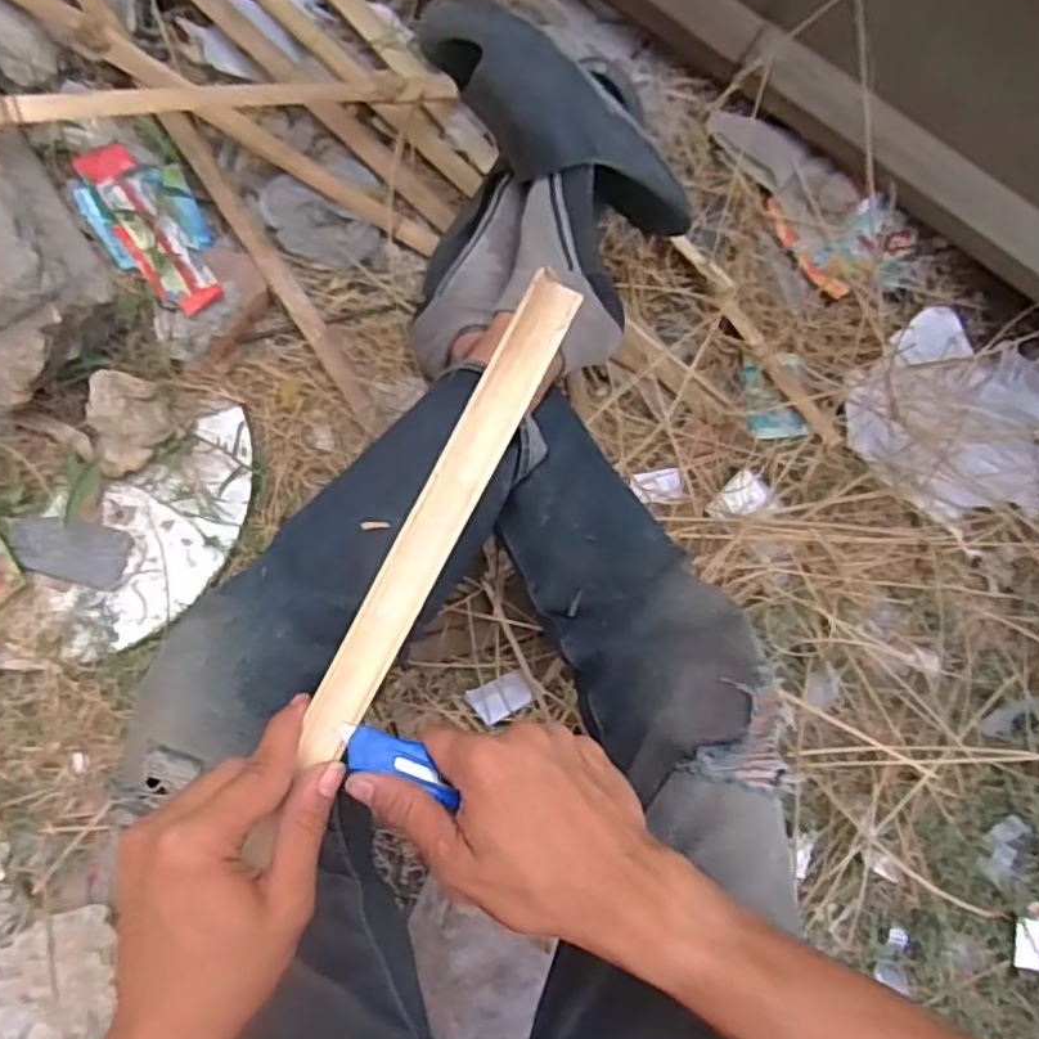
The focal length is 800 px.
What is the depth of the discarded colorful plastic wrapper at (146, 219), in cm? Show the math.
Edges: (98, 147), (201, 311)
Real size: about 19.6 cm
Size in the image = sqrt((201 - 98)^2 + (311 - 147)^2) = 194 px
Distance from the camera = focal length * real size / size in the image = 800 * 19.6 / 194 = 80.8 cm
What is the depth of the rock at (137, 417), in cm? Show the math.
Edges: (118, 370), (118, 479)
Real size: about 10.6 cm
Size in the image = 479 - 370 = 109 px
Distance from the camera = focal length * real size / size in the image = 800 * 10.6 / 109 = 77.8 cm
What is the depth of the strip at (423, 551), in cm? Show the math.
Edges: (562, 282), (306, 769)
Real size: about 26.4 cm
Size in the image = sqrt((562 - 306)^2 + (769 - 282)^2) = 550 px
Distance from the camera = focal length * real size / size in the image = 800 * 26.4 / 550 = 38.4 cm
